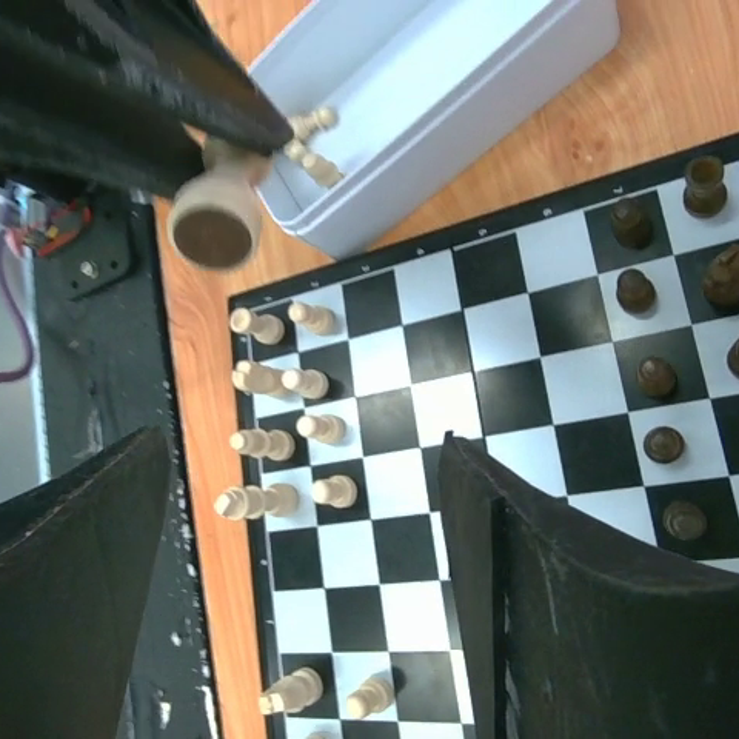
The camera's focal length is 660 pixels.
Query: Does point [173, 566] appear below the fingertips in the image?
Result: Yes.
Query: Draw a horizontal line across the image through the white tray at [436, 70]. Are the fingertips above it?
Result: No.
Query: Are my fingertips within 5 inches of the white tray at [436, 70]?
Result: No
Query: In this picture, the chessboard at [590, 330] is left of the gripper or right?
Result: Right, no doubt.
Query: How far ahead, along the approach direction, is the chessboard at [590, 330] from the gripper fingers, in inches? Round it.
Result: 5 inches more.
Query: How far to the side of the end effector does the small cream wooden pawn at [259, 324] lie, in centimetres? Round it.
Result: About 3 centimetres left, I think.
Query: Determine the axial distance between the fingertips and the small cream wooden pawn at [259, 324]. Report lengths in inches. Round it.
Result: 7 inches in the pointing direction.
